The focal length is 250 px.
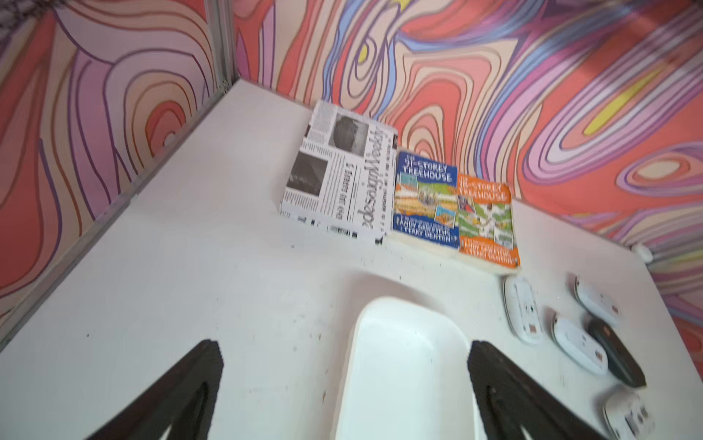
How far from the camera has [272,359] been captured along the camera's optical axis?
0.995 feet

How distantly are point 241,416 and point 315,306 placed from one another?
5.35 inches

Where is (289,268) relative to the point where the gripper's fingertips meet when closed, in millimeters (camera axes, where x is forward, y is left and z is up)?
(268, 94, -21)

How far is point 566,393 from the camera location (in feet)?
1.32

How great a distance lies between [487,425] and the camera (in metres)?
0.09

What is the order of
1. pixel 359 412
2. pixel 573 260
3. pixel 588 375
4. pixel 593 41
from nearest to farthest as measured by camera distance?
pixel 359 412 → pixel 593 41 → pixel 588 375 → pixel 573 260

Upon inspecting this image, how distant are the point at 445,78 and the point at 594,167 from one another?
400 millimetres

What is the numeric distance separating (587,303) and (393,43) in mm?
608

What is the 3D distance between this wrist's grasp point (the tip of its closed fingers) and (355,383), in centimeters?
26.6

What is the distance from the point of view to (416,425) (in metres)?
0.31

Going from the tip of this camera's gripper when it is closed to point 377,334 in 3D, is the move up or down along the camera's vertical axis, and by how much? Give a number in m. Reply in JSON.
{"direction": "down", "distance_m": 0.107}

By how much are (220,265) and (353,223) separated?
0.20 m

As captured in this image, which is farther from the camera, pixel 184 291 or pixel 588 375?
pixel 588 375

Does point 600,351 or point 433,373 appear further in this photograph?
point 600,351

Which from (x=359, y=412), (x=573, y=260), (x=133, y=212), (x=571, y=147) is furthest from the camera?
(x=573, y=260)

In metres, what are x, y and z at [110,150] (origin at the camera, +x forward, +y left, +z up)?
(0.343, 0.339, 0.087)

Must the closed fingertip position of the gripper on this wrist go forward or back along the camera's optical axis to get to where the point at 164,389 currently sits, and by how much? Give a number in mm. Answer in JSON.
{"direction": "back", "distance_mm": 28}

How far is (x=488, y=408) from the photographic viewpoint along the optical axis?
0.281ft

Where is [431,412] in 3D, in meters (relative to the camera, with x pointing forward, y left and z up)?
(0.324, -0.103, -0.242)

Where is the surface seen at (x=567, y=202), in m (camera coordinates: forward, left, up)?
(0.628, -0.548, 0.033)

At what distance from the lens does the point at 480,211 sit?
50.8 cm

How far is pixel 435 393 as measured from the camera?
335 mm

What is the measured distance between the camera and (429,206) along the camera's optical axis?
0.47 m

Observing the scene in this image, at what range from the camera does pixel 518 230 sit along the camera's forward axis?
1.833 feet

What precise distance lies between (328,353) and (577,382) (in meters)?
0.44

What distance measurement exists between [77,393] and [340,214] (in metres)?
0.34
